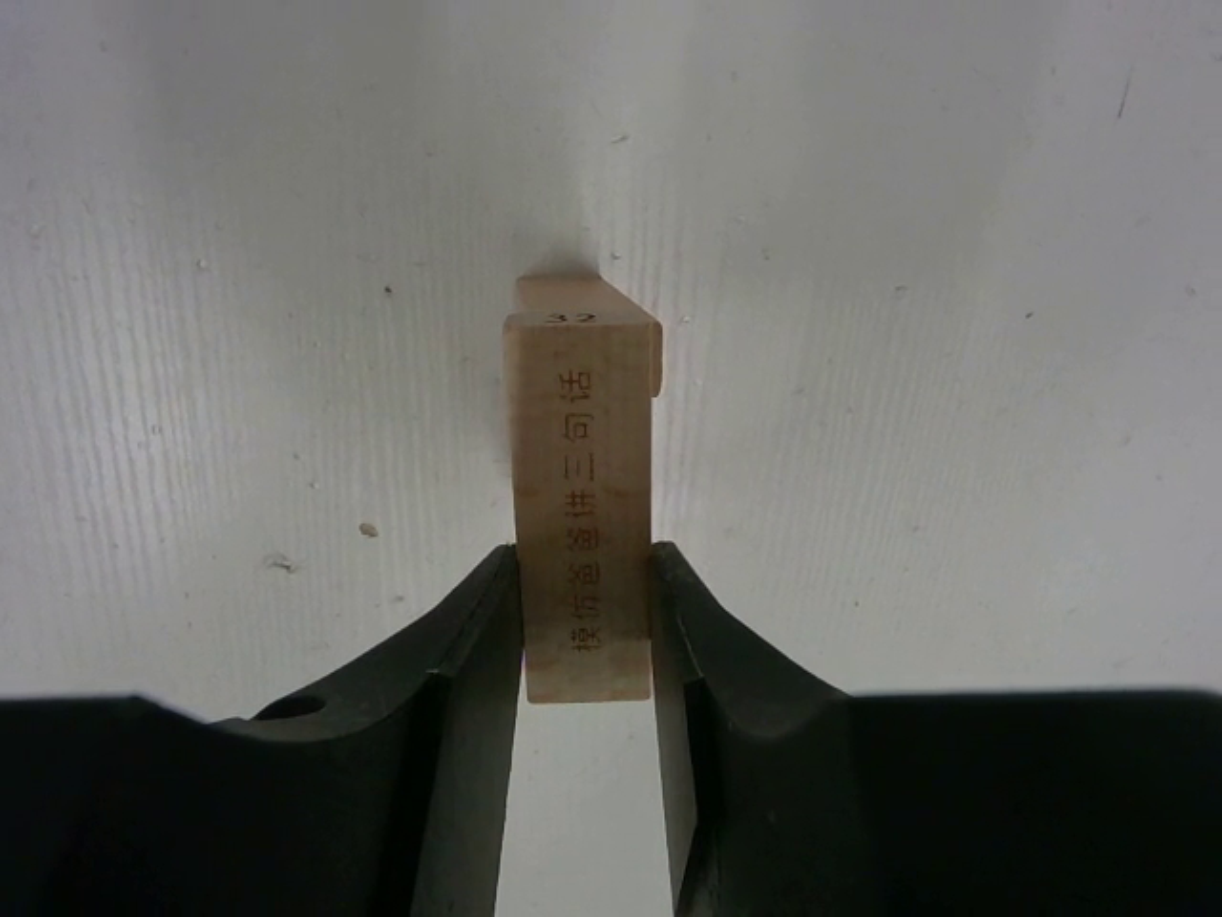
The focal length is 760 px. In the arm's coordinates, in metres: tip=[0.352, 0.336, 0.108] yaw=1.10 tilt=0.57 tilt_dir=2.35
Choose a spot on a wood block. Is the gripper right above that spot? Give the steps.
Wood block: pixel (583, 348)
Spot straight below the gripper: (588, 561)
Error right in the picture ≈ 0.001 m
Error up in the picture ≈ 0.043 m
Picture right, in the arm's axes = (cos(yaw), sin(yaw)) = (cos(1.10), sin(1.10)) = (0.454, 0.891)
Picture up, in the arm's axes = (-sin(yaw), cos(yaw)) = (-0.891, 0.454)
Move = error right * picture right + error up * picture up = 0.001 * (0.454, 0.891) + 0.043 * (-0.891, 0.454) = (-0.038, 0.020) m
New position = tip + move = (0.352, 0.336) + (-0.038, 0.020) = (0.314, 0.356) m
Distance to move = sqrt((-0.038)^2 + 0.020^2) = 0.043 m
Lined up (within 0.02 m)? 0.043 >= 0.02, so no
